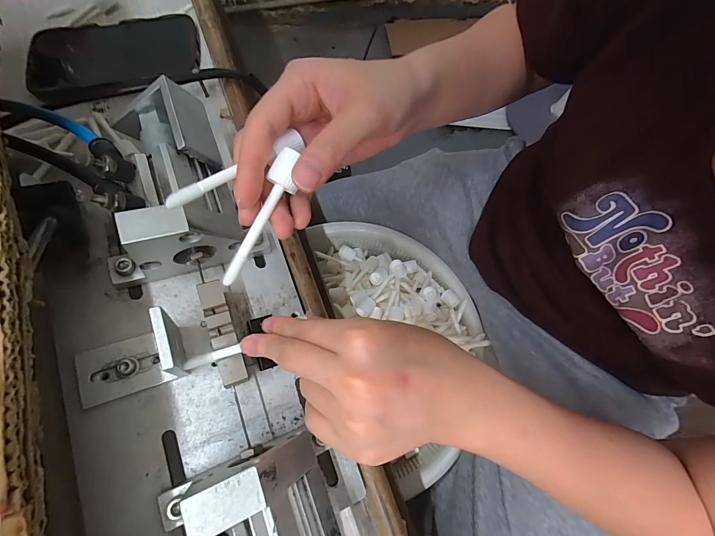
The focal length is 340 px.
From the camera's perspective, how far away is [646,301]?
23.6cm

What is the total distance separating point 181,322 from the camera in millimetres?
247

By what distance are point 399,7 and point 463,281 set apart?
50.49 inches

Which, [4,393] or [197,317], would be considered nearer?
[4,393]

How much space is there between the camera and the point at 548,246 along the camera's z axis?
1.122ft

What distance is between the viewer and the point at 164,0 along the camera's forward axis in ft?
1.270

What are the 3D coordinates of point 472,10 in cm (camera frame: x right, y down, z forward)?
(44.1, -98.4, 130.2)

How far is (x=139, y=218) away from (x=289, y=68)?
0.121 metres

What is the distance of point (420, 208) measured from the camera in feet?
1.526

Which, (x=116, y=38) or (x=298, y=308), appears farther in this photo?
(x=116, y=38)

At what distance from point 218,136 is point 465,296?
0.353 meters

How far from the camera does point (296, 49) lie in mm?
1387

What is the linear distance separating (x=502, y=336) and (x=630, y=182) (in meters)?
0.225

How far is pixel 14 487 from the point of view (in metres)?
0.131

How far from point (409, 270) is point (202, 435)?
0.337 meters

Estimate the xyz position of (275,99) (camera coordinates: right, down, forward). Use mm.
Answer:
(-44, -90, 182)

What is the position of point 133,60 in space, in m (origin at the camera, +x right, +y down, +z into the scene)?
(-0.228, -0.211, 0.346)

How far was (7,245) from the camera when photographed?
0.161 meters

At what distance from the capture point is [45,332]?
22.0 cm

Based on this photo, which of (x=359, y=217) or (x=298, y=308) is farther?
(x=359, y=217)

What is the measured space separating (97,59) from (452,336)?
0.497 meters

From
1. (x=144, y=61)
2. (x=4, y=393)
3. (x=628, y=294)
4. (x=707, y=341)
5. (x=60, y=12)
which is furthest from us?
(x=60, y=12)

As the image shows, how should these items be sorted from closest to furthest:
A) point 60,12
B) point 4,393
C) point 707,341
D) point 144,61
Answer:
1. point 4,393
2. point 707,341
3. point 144,61
4. point 60,12
